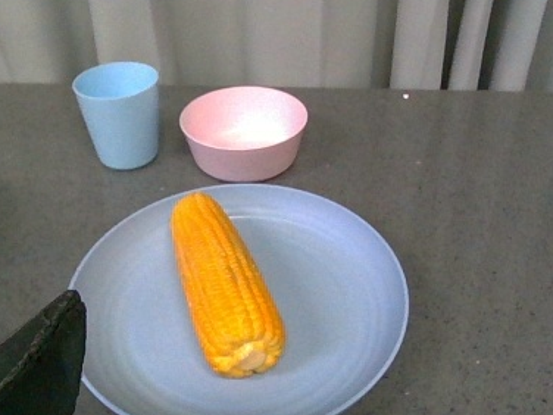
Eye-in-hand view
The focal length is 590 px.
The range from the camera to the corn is 365 mm.
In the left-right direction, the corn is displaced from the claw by 40 mm left.
